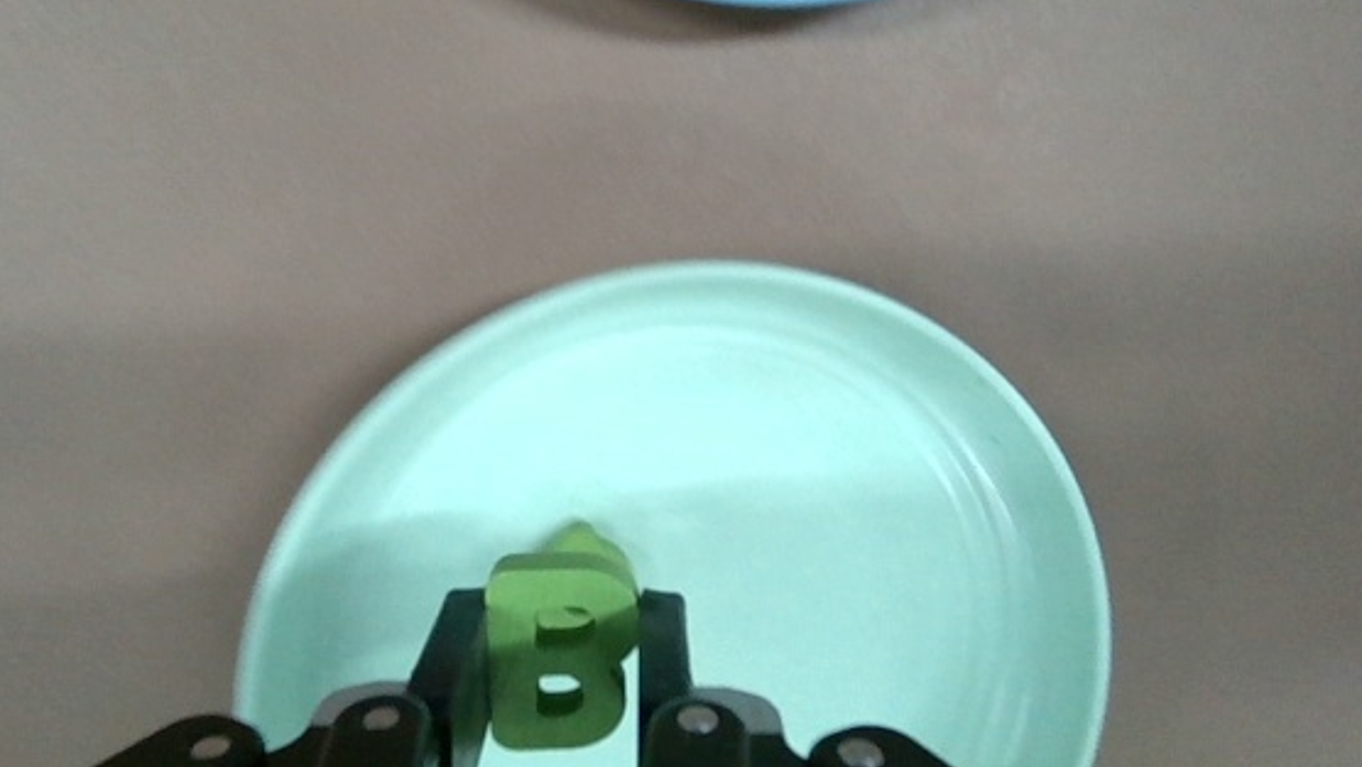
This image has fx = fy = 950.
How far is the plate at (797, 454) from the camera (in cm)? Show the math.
Actual size ≈ 18.0 cm
Opposite edges: (306, 480), (1100, 570)
Apparent size = √((1100 - 306)² + (570 - 480)²) = 799 px
Depth = focal length × actual size / apparent size = 950 × 18.0 / 799 = 21.4 cm
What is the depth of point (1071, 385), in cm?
24.2
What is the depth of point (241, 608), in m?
0.217
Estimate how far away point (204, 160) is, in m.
0.203
